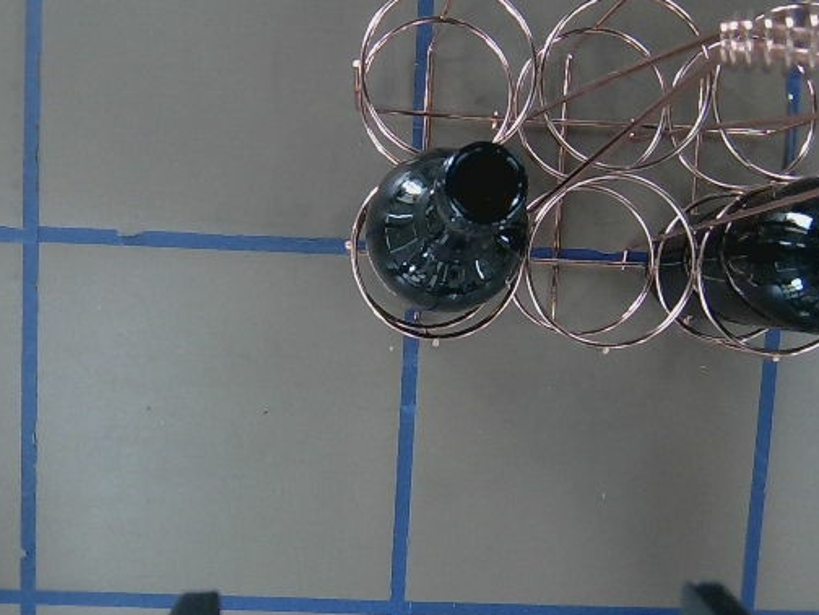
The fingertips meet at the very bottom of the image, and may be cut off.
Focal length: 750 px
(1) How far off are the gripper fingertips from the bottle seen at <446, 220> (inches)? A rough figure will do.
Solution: About 5 inches from the bottle seen at <446, 220>.
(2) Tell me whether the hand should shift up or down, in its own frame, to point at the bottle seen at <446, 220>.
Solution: It's up.
